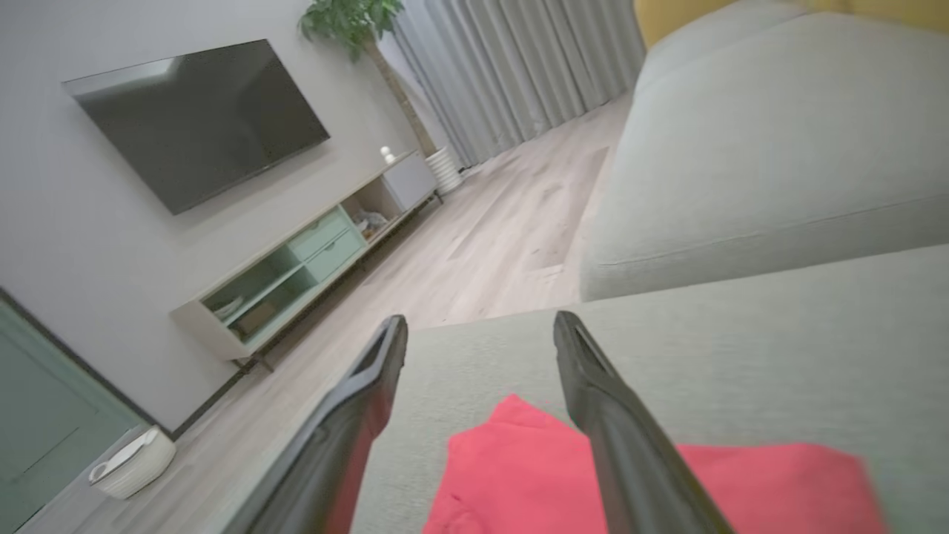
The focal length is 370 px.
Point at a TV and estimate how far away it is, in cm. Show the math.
Pixel: (199, 119)
Edges: (171, 58), (234, 186)
Span in pixels = √((234 − 171)² + (186 − 58)²) = 143 px
True span ≈ 73.3 cm
Distance from the camera = focal length × true span / span in pixels = 370 × 73.3 / 143 = 189.7 cm
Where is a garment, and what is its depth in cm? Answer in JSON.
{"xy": [519, 474], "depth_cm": 19.7}
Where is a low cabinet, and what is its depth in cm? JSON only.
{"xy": [296, 268], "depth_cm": 203.3}
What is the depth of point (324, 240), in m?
2.170
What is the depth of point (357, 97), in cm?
297.5
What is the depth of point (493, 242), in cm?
175.9
